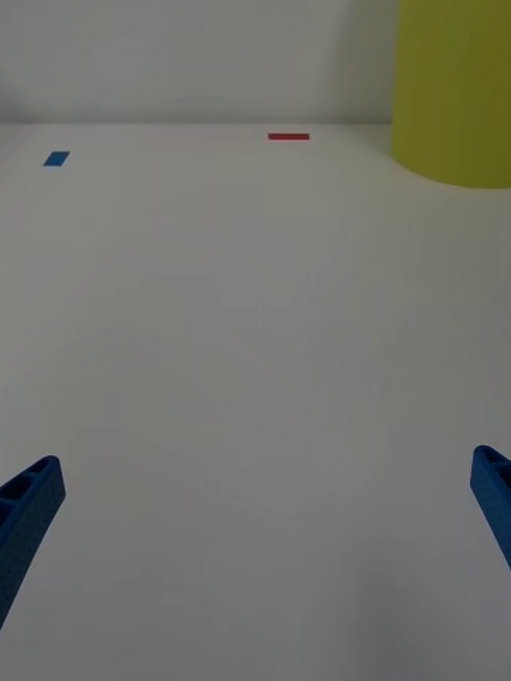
How far into the scene is the spot at (233, 591), counting from the camera? Approximately 22.0 centimetres.
The spot at (319, 606) and the spot at (419, 251): which one is nearer to the camera? The spot at (319, 606), I think.
What's the camera's distance to the spot at (7, 181)? 51.2 centimetres, roughly.
Tell me the distance from the viewpoint to the spot at (219, 350). 33.0 centimetres from the camera.
Report the depth difference of the spot at (251, 20) with respect to the spot at (127, 480). My estimate is 30.4 centimetres.
how far away is the spot at (219, 350) from the spot at (419, 251) Just about 18.1 centimetres.
Taking depth into account, what's the distance between the spot at (127, 480) and the spot at (7, 181)? My estimate is 37.3 centimetres.
